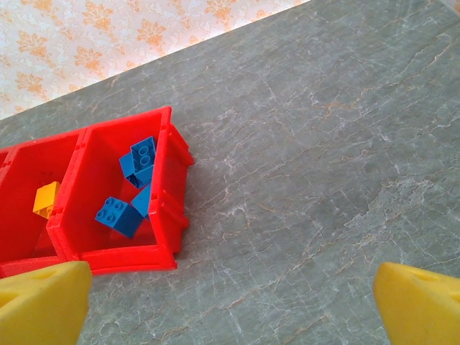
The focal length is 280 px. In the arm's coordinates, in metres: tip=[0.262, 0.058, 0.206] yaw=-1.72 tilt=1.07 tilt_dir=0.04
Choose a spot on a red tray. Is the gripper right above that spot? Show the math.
Red tray: pixel (79, 158)
Where the gripper would land: (304, 325)
Gap right in the picture ≈ -0.229 m
Gap up in the picture ≈ 0.174 m
Picture right, in the arm's axes = (cos(yaw), sin(yaw)) = (cos(-1.72), sin(-1.72)) = (-0.149, -0.989)
Picture up, in the arm's axes = (-sin(yaw), cos(yaw)) = (0.989, -0.149)
Move = gap right · picture right + gap up · picture up = -0.229 · (-0.149, -0.989) + 0.174 · (0.989, -0.149) = (0.206, 0.201) m
Goal = tip + move = (0.262, 0.058) + (0.206, 0.201) = (0.468, 0.259) m
Distance to move = √(0.206² + 0.201²) = 0.288 m
Lined up (within 0.02 m)? 0.288 ≥ 0.02, so no
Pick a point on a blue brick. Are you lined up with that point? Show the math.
Blue brick: pixel (117, 215)
Where the gripper would land: (304, 325)
Gap right in the picture ≈ -0.190 m
Gap up in the picture ≈ 0.113 m
Picture right, in the arm's axes = (cos(yaw), sin(yaw)) = (cos(-1.72), sin(-1.72)) = (-0.149, -0.989)
Picture up, in the arm's axes = (-sin(yaw), cos(yaw)) = (0.989, -0.149)
Move = gap right · picture right + gap up · picture up = -0.190 · (-0.149, -0.989) + 0.113 · (0.989, -0.149) = (0.140, 0.171) m
Goal = tip + move = (0.262, 0.058) + (0.140, 0.171) = (0.402, 0.229) m
Distance to move = √(0.140² + 0.171²) = 0.221 m
Lined up (within 0.02 m)? 0.221 ≥ 0.02, so no
